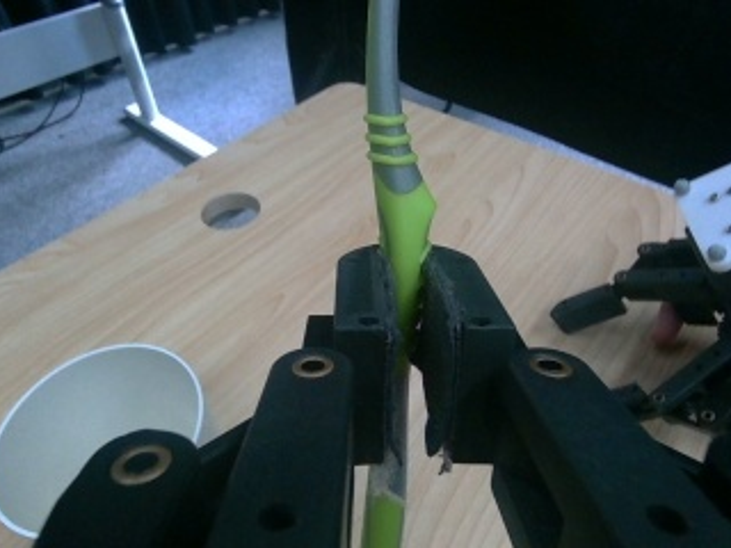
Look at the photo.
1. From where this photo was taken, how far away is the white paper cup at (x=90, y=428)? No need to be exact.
Approximately 22 cm
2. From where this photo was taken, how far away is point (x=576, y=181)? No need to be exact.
Approximately 45 cm
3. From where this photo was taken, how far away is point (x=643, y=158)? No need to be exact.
Approximately 107 cm
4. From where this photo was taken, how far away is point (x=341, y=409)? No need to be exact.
Approximately 6 cm
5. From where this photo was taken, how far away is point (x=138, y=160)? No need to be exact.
Approximately 159 cm
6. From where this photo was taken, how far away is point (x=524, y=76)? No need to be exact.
Approximately 112 cm
